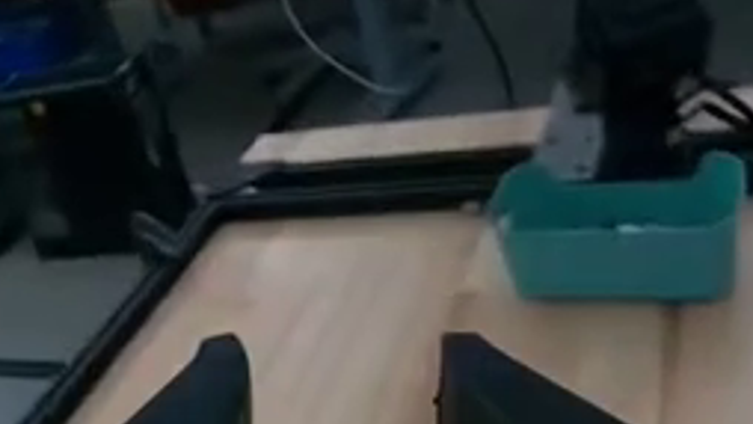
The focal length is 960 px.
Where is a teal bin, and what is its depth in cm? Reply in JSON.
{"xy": [635, 238], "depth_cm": 59.8}
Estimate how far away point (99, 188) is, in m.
2.805
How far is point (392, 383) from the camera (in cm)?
62.0
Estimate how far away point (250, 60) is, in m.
3.927
